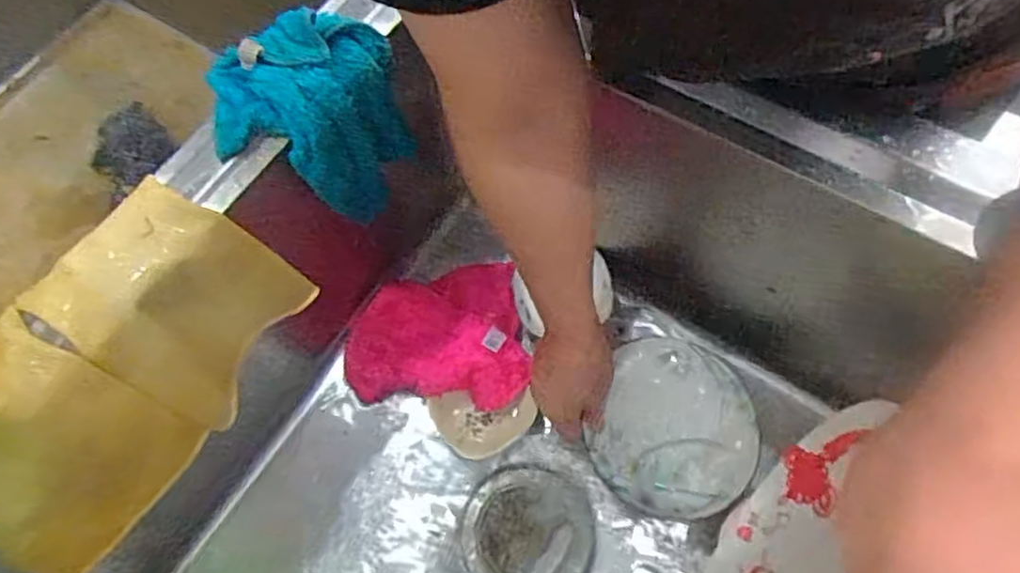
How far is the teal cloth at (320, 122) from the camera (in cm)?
52.8
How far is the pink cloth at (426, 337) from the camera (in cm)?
66.9
